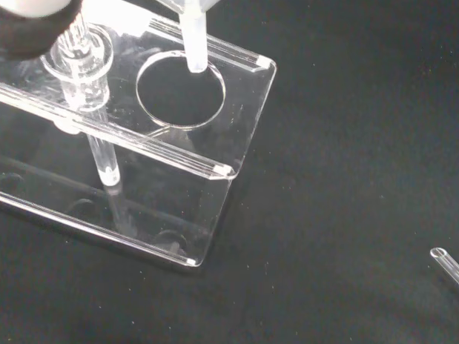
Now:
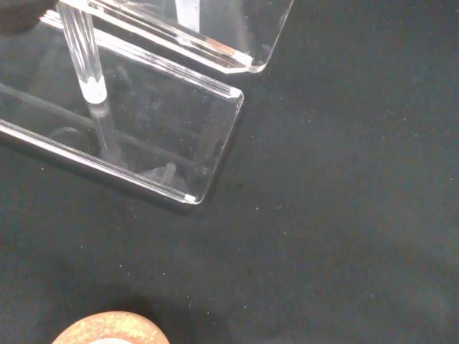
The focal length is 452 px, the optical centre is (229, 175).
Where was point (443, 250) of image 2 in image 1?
[410, 297]
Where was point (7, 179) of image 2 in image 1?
[38, 253]
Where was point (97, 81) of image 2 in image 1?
[113, 170]
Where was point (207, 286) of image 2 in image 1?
[207, 337]
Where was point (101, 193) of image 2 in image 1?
[116, 260]
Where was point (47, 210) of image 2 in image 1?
[72, 277]
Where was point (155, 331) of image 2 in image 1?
out of view
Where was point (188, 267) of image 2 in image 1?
[191, 321]
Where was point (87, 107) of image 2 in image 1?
[103, 186]
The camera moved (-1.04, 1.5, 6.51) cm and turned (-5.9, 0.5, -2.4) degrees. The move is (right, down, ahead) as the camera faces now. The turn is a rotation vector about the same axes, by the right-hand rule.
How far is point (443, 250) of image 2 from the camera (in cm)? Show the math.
Same point in image 1: (410, 297)
Lens distortion: small
Without the rotation = (410, 297) rotated by (5.9, -0.5, 2.4) degrees = (397, 255)
Shift in x = 397 - 443 = -46 px
Pixels from centre = 397 - 229 = 168 px
Depth = (focal length * move right - pixels from centre * move ahead) / shift = (452 * (-1.04) - 168 * 6.51) / (-46) = (-470.08 - 1093.68) / (-46) = -1563.76 / (-46) = 34.0 cm
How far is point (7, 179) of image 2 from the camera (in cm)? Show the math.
Same point in image 1: (38, 253)
Lens distortion: small
Without the rotation = (38, 253) rotated by (5.9, -0.5, 2.4) degrees = (33, 198)
Shift in x = 33 - 7 = 26 px
Pixels from centre = 33 - 229 = -196 px
Depth = (focal length * move right - pixels from centre * move ahead) / shift = (452 * (-1.04) - (-196) * 6.51) / 26 = (-470.08 - (-1275.96)) / 26 = 805.88 / 26 = 31.0 cm
